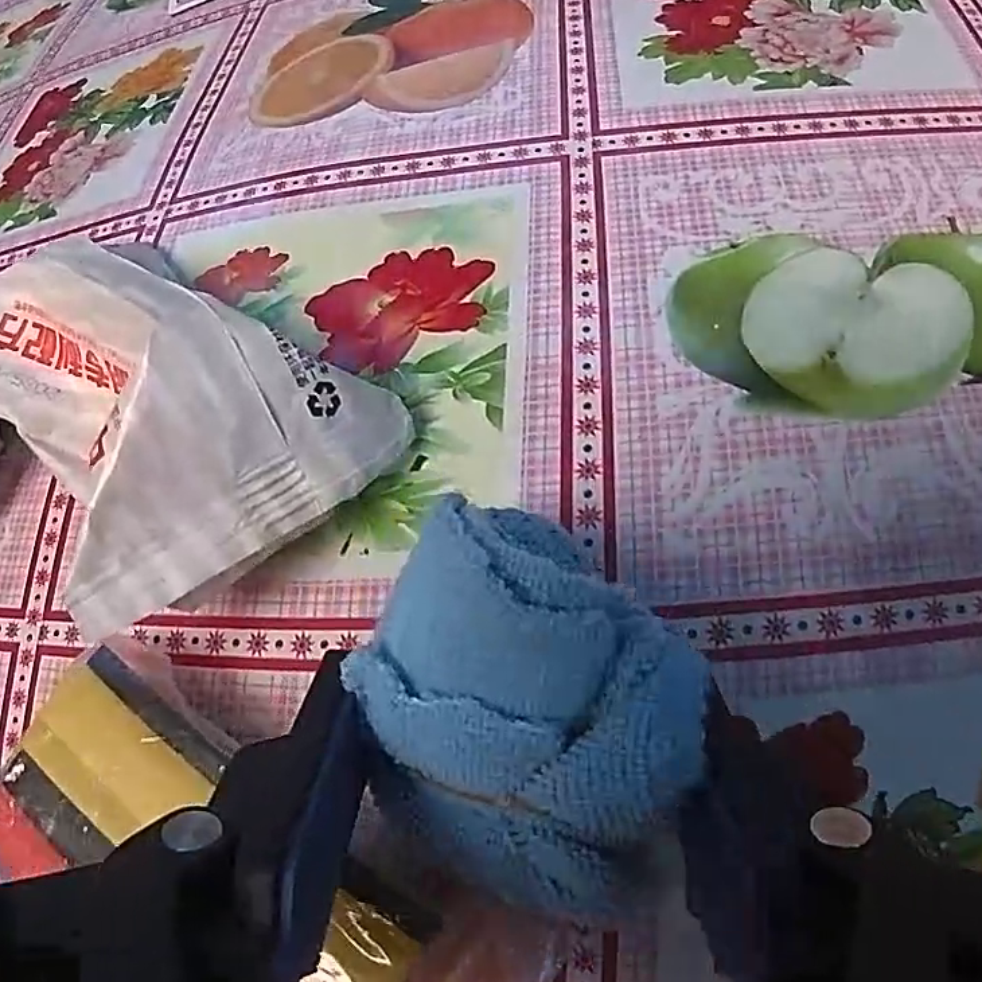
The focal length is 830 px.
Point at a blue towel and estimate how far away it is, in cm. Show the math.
Location: (534, 712)
Edges: (379, 622), (678, 801)
Size in pixels = √((678 - 379)² + (801 - 622)²) = 348 px
Actual size ≈ 4.2 cm
Distance = focal length · actual size / size in pixels = 830 · 4.2 / 348 = 10.0 cm
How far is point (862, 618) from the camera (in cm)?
12.9
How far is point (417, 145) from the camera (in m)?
0.211
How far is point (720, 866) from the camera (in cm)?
8.0
